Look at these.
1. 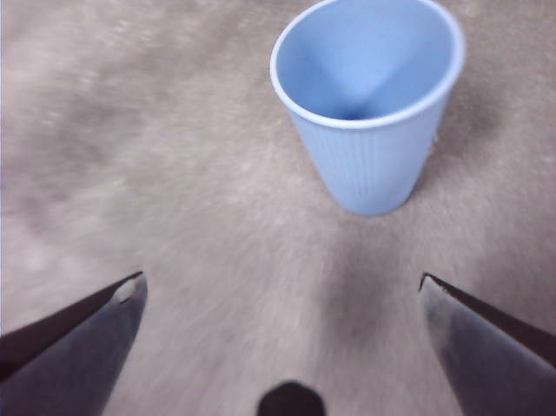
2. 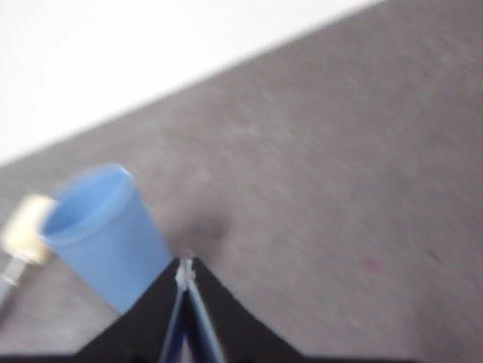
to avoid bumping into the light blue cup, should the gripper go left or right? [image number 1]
left

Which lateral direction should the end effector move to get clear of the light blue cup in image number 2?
right

